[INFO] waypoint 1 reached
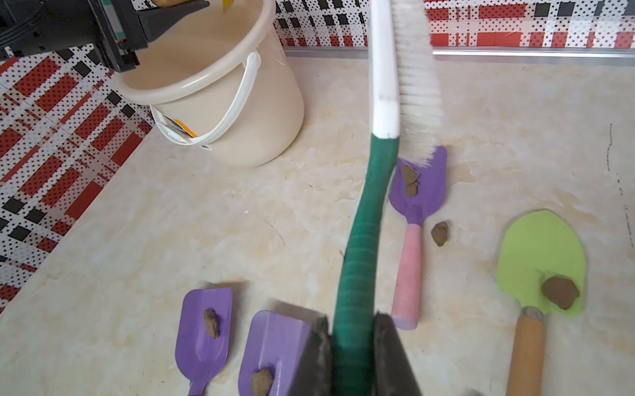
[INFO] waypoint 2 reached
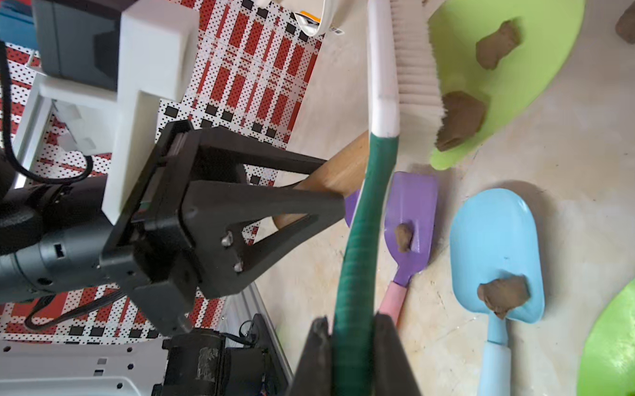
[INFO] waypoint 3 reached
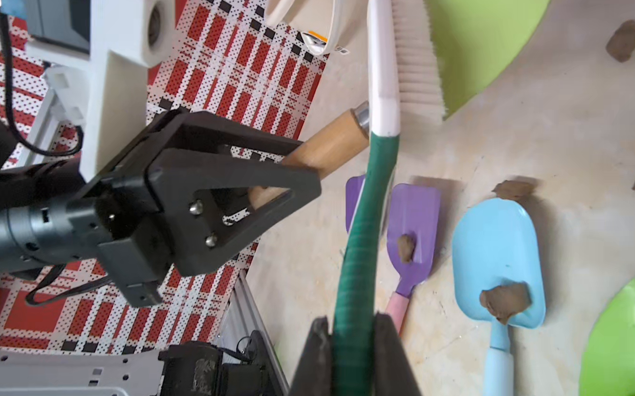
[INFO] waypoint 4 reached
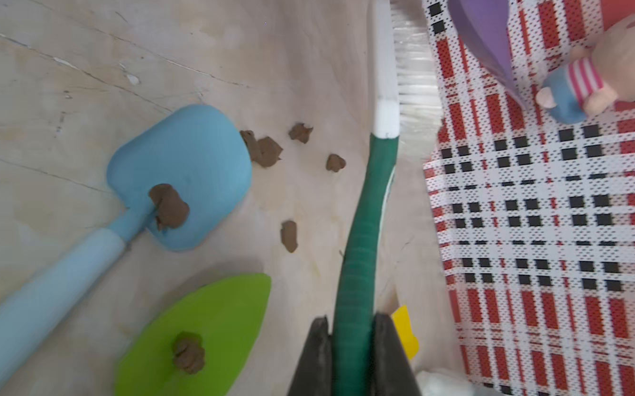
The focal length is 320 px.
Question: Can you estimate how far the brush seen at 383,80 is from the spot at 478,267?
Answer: 63.5 centimeters

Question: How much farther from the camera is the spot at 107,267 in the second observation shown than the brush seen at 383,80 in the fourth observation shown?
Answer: 2.4 centimeters

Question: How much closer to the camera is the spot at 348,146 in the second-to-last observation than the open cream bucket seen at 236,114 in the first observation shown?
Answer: 20.0 centimeters

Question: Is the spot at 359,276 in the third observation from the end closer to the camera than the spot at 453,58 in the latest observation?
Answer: yes

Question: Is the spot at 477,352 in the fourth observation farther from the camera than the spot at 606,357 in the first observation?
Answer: yes

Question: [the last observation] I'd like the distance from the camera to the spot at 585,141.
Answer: 47.0 centimeters

